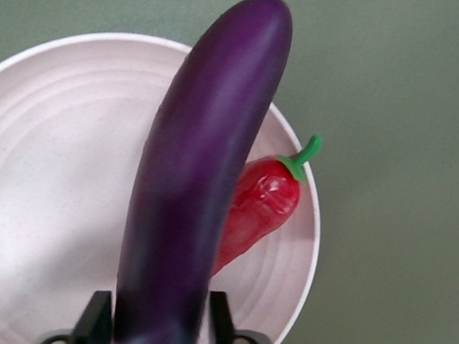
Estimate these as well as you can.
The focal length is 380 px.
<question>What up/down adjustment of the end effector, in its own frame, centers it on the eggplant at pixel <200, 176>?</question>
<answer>Up: 6 centimetres.</answer>
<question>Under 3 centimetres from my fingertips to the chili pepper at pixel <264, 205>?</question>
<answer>Nope.</answer>
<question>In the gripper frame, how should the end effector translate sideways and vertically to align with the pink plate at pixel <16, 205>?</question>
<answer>Left: 7 centimetres; up: 4 centimetres.</answer>
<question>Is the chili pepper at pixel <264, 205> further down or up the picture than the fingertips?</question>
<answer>Up.</answer>
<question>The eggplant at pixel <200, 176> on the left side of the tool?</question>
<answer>Nope.</answer>
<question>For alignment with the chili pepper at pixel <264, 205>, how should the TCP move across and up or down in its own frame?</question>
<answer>Right: 5 centimetres; up: 4 centimetres.</answer>
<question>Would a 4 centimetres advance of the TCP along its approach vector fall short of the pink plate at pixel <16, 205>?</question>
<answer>Nope.</answer>
